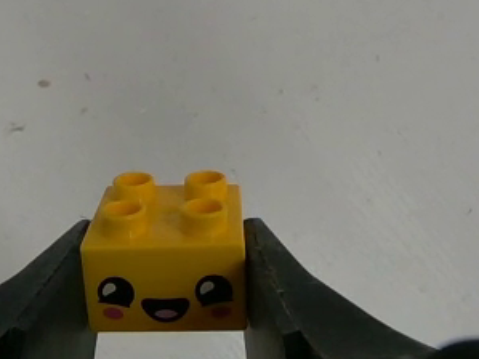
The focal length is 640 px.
* **required jaw opening for the pale yellow-and-orange lego:** 0.032 m
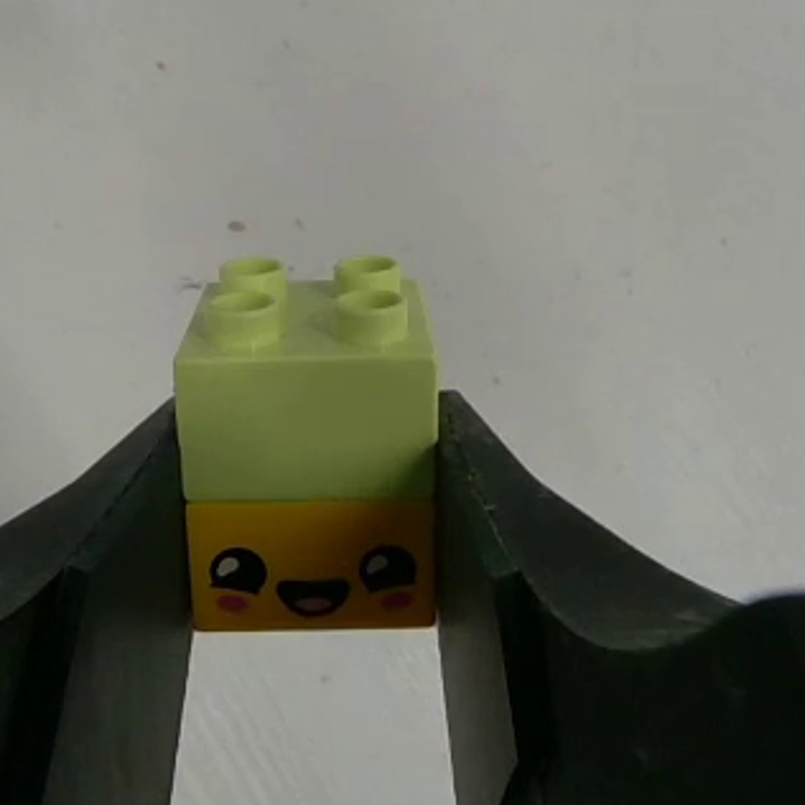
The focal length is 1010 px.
* **required jaw opening for the green brick:** 0.031 m
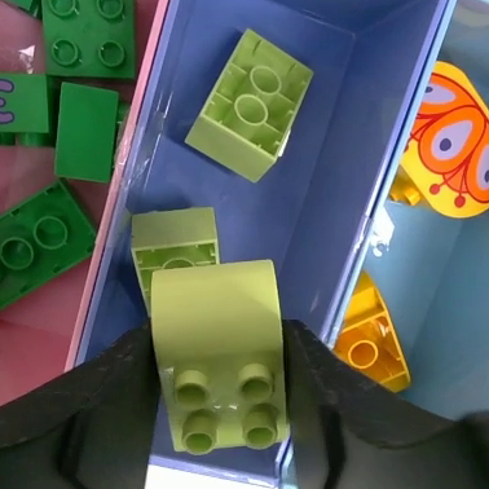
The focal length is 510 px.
* **required jaw opening for the light green brick near (216, 313):** 0.032 m
